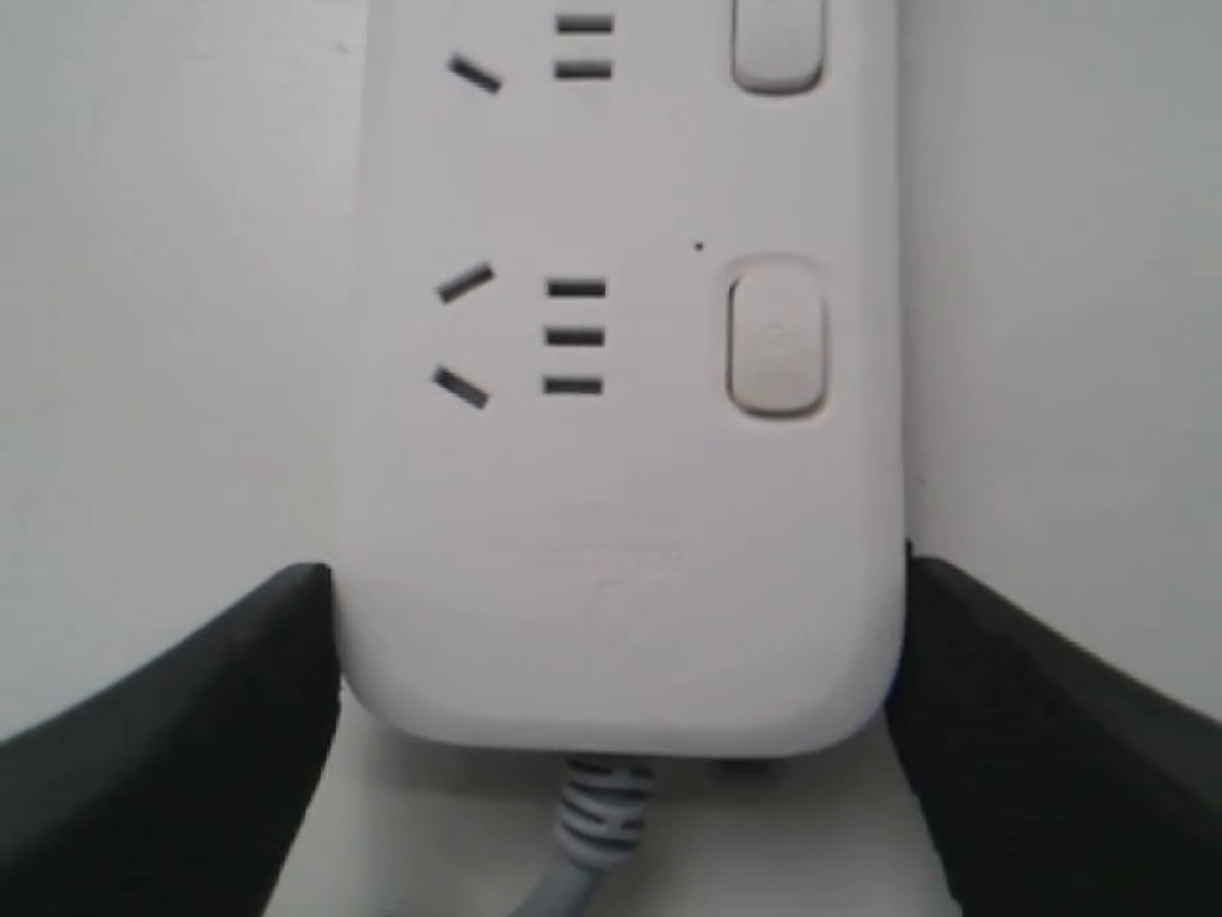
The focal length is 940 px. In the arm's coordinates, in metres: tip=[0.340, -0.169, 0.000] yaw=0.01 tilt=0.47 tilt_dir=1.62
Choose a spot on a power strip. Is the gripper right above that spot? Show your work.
Power strip: at (613, 438)
Spot straight below the gripper: (620, 666)
Error right in the picture ≈ -0.001 m
Error up in the picture ≈ 0.028 m
Picture right, in the arm's axes = (cos(yaw), sin(yaw)) = (cos(0.01), sin(0.01)) = (1.000, 0.010)
Picture up, in the arm's axes = (-sin(yaw), cos(yaw)) = (-0.010, 1.000)
Move = error right × picture right + error up × picture up = -0.001 × (1.000, 0.010) + 0.028 × (-0.010, 1.000) = (-0.001, 0.028) m
Goal = tip + move = (0.340, -0.169) + (-0.001, 0.028) = (0.339, -0.141) m
Length of the move = √((-0.001)² + 0.028²) = 0.028 m
Lined up (within 0.02 m)? 0.028 ≥ 0.02, so no
